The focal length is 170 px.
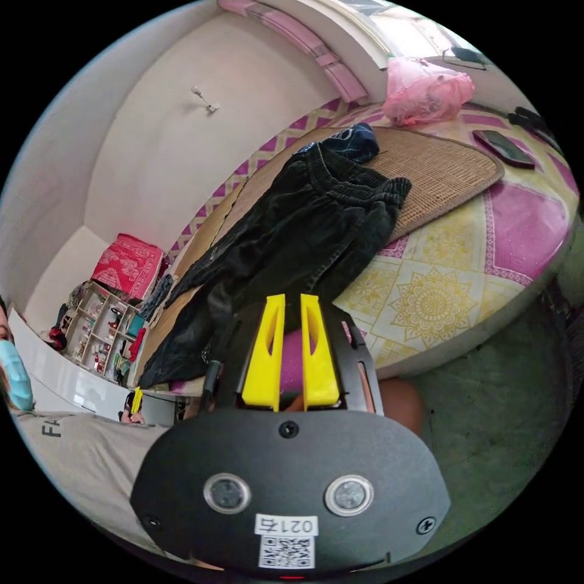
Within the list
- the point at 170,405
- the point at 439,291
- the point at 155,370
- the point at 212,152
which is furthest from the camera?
the point at 170,405

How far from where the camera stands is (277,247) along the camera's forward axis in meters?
0.435

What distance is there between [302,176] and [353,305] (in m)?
0.507

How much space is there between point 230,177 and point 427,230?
2.682 metres

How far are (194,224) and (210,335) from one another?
2.927 metres

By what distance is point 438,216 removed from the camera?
225 millimetres

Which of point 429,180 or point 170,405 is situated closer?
point 429,180

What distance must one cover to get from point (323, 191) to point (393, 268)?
0.318 meters

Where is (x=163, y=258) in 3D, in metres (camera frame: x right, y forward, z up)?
(-2.767, 2.997, 0.823)

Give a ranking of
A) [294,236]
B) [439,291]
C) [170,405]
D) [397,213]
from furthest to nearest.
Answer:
[170,405]
[294,236]
[397,213]
[439,291]

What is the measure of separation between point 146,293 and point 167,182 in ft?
6.457

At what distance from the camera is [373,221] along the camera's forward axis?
0.871ft

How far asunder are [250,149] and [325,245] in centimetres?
244.0

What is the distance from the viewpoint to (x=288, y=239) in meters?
0.423

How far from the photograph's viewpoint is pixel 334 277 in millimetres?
282

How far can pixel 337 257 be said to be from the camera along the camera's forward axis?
0.291 meters

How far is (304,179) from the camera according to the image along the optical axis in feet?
1.675

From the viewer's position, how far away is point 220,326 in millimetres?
427

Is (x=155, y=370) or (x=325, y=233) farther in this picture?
(x=155, y=370)

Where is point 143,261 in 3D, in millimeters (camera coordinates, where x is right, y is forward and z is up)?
(-2906, 2556, 694)

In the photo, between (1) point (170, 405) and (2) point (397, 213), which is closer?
(2) point (397, 213)

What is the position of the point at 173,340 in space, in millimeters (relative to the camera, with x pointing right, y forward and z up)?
(-546, 656, -190)

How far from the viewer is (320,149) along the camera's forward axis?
0.511m
